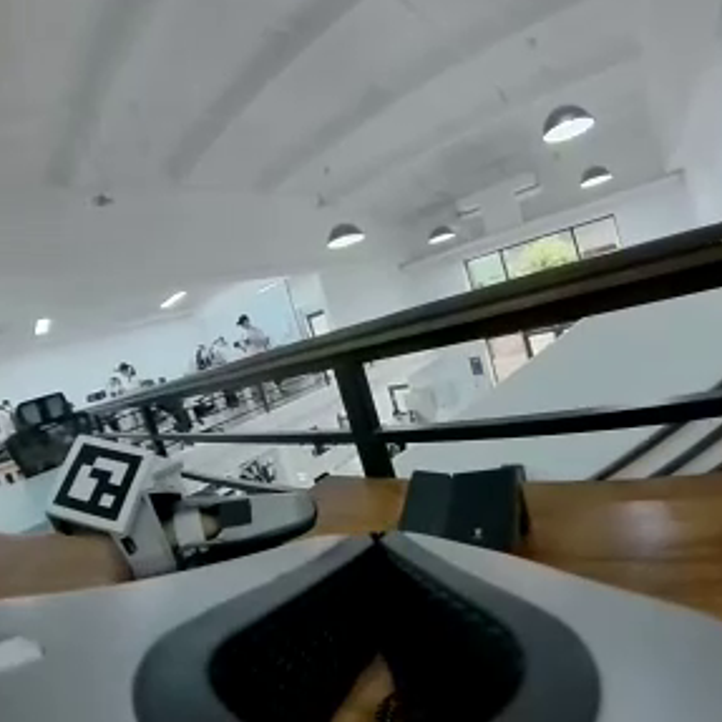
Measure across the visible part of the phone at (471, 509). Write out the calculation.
Actual size: about 13.1 cm
Opposite edges: (403, 509), (527, 509)
Size in the image = 527 - 403 = 124 px
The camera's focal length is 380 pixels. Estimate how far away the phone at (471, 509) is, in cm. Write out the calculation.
Depth = focal length * actual size / size in the image = 380 * 13.1 / 124 = 40.1 cm
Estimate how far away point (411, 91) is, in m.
4.084
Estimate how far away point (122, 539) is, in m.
0.204
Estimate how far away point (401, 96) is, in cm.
415.2
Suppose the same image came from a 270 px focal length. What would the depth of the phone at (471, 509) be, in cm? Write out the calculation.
Depth = focal length * actual size / size in the image = 270 * 13.1 / 124 = 28.5 cm
